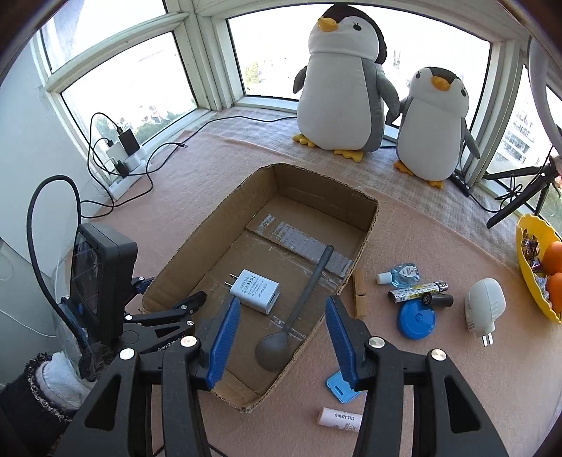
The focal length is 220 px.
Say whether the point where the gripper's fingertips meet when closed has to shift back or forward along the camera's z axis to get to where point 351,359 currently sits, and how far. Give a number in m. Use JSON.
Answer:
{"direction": "back", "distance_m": 0.060}

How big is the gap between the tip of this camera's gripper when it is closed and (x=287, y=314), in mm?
114

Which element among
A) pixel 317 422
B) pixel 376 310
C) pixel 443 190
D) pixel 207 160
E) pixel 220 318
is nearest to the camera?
pixel 220 318

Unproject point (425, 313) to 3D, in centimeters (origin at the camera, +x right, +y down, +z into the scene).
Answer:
(16.7, 8.1, 20.3)

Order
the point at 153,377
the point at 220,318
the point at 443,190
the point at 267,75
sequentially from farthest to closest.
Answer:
the point at 267,75 → the point at 443,190 → the point at 220,318 → the point at 153,377

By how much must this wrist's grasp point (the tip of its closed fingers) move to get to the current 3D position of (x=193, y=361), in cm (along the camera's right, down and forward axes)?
(-3.5, 0.8, -6.1)

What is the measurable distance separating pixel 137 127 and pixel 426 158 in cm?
69.6

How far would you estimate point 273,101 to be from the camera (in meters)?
0.53

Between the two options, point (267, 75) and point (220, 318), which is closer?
point (220, 318)

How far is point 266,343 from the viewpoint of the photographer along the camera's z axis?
8.34 inches

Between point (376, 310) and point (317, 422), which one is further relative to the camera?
point (376, 310)

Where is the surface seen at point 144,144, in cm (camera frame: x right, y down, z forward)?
(-39.9, -29.0, 48.9)

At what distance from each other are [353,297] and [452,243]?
0.618ft

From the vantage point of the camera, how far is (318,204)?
11.78 inches

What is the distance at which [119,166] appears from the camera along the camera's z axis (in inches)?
15.41

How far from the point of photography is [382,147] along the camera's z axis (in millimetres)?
390

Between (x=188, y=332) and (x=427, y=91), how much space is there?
43.9 cm

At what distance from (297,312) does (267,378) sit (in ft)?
0.27

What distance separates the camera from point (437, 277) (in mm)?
234

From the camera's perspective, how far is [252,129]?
0.48m

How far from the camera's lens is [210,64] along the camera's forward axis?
45.0 cm

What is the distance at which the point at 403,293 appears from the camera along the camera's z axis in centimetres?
21.7

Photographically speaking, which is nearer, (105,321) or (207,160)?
(105,321)

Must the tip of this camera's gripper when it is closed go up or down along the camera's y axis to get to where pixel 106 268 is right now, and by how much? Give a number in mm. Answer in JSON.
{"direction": "up", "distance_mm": 20}

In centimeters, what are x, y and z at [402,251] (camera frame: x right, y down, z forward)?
(16.4, 1.0, 26.2)

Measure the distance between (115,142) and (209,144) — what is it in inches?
10.01

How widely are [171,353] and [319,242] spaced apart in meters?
0.23
